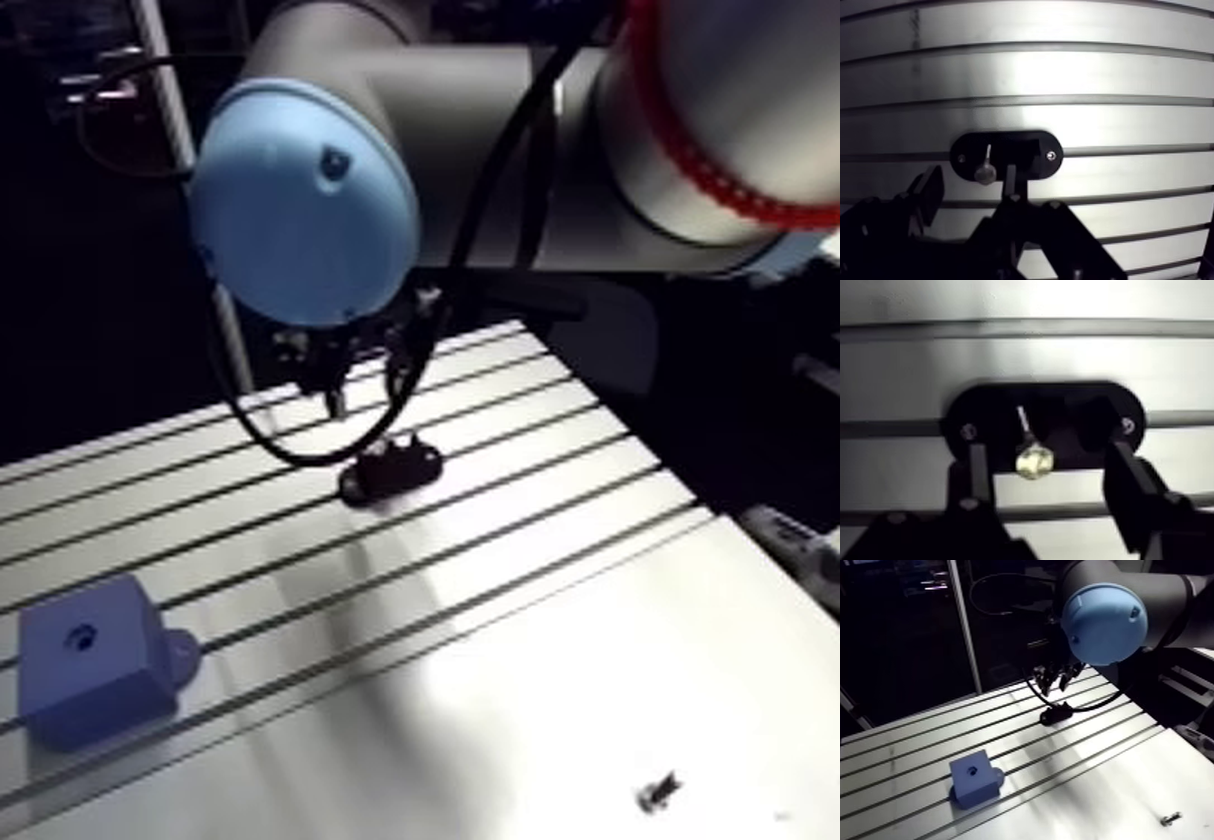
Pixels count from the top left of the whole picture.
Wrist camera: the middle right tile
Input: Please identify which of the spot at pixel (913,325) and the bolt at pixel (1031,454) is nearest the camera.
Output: the bolt at pixel (1031,454)
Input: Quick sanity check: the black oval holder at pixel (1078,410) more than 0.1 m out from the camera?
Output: yes
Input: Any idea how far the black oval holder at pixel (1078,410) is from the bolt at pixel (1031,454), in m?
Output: 0.044 m
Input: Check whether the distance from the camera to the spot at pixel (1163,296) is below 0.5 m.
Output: yes
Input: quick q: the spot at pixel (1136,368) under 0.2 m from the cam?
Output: no
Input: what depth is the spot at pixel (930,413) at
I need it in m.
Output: 0.261 m
